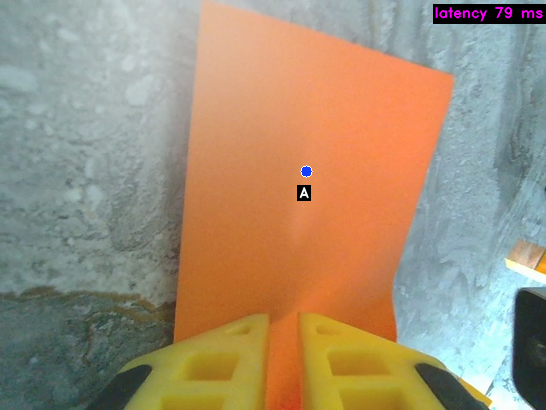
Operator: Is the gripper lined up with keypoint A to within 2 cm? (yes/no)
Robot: no
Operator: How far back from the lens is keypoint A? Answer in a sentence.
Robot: The distance between the lens and keypoint A is 8 cm.
